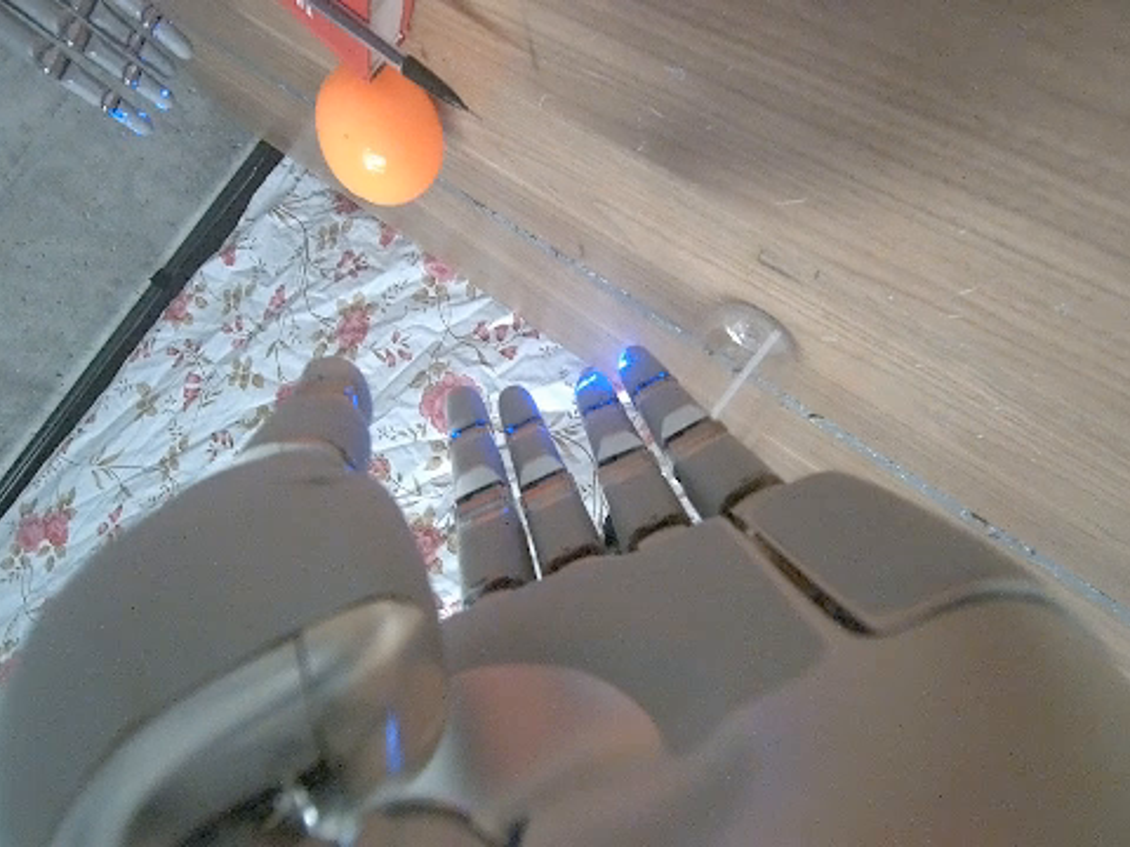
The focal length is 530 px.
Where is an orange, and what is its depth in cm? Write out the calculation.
Pixel: (377, 116)
Endpoints: (319, 138), (441, 133)
Span in the image = sqrt((441 - 319)**2 + (138 - 133)**2) = 122 px
Physical span ~ 7.1 cm
Depth = focal length * physical span / span in the image = 530 * 7.1 / 122 = 30.8 cm
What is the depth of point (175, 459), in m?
0.775
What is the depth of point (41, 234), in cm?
74.6
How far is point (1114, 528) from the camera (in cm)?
24.7
